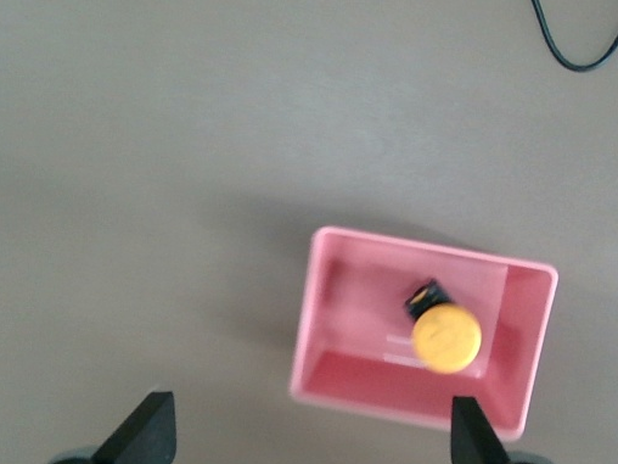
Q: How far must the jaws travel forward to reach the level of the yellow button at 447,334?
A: 105 mm
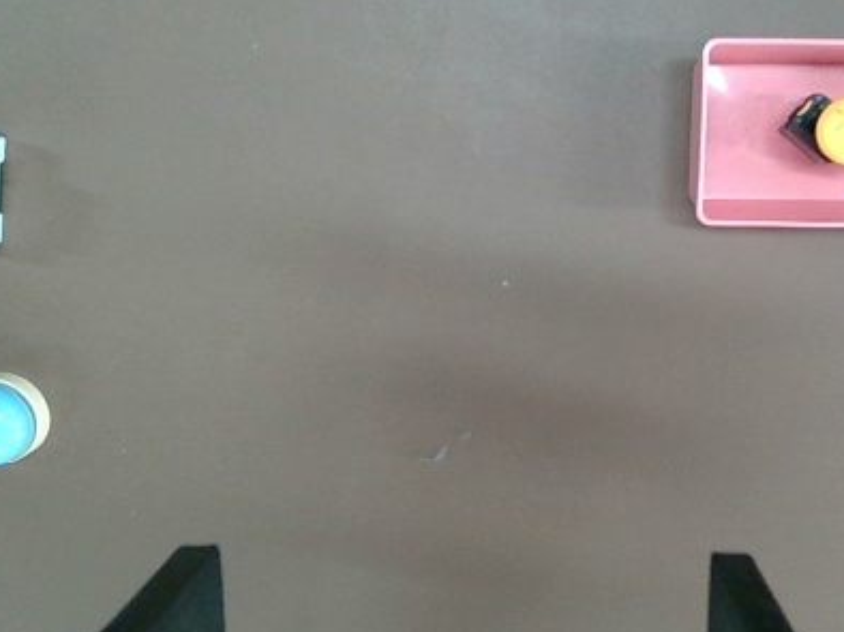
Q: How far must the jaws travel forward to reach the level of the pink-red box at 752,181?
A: 401 mm
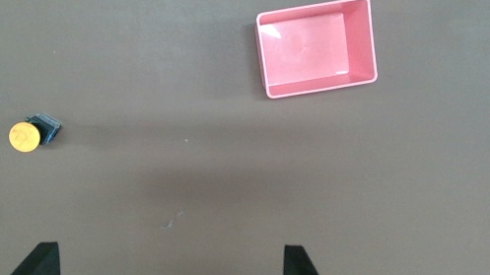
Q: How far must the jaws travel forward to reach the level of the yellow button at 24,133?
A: 328 mm
